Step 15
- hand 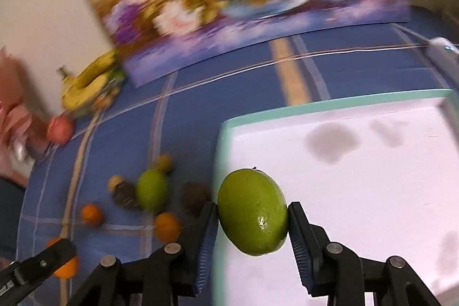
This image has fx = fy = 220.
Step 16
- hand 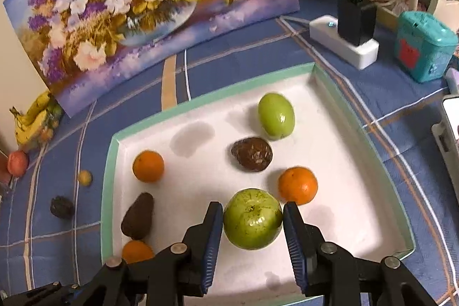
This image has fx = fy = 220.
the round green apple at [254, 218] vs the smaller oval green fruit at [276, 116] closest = the round green apple
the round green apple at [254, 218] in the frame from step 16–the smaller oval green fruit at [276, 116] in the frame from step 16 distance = 12.2 cm
